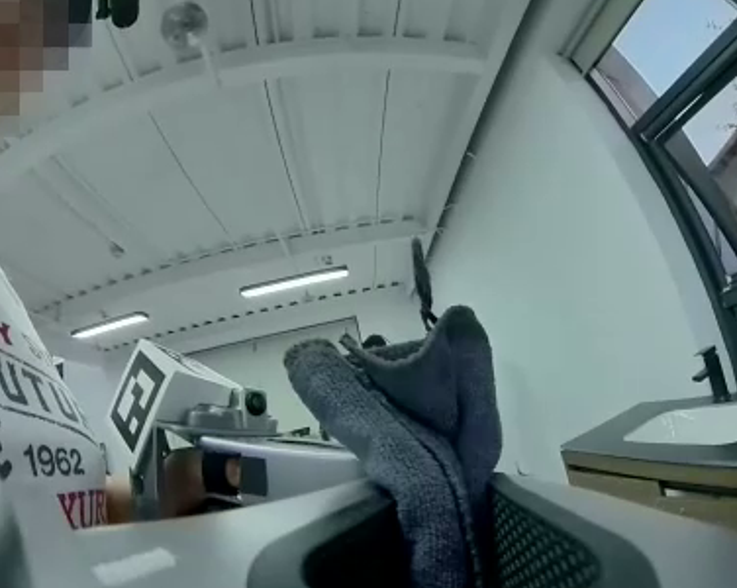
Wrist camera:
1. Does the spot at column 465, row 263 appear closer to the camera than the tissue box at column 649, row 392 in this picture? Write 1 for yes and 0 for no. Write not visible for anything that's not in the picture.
not visible
2. Measured from the camera, is the spot at column 643, row 75 farther than the spot at column 363, row 532? Write 1 for yes and 0 for no.
1
3. Could you estimate how far the dark grey knitted cloth at column 422, row 463 is from the camera in m? Use a full sentence. Write not visible for anything that's not in the picture.
The dark grey knitted cloth at column 422, row 463 lies at roughly 0.08 m from the camera.
